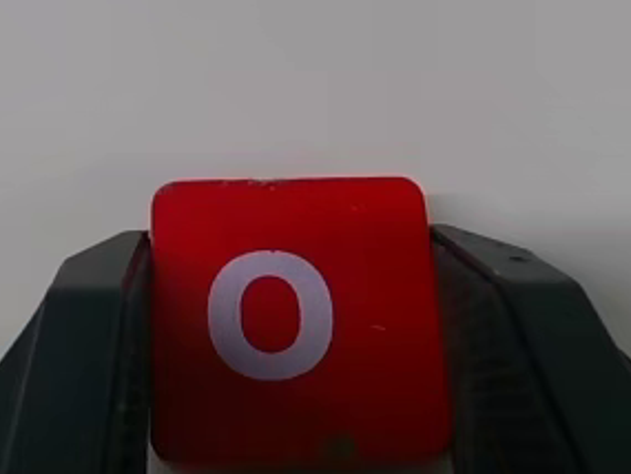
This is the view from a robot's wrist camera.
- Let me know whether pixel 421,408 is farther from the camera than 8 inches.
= no
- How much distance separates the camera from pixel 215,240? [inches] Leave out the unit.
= 3.7
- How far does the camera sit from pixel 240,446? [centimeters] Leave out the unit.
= 9.0
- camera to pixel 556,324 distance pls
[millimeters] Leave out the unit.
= 75
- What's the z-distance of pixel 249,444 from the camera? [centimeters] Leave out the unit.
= 9.0
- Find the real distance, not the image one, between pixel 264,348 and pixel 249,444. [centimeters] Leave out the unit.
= 1.0
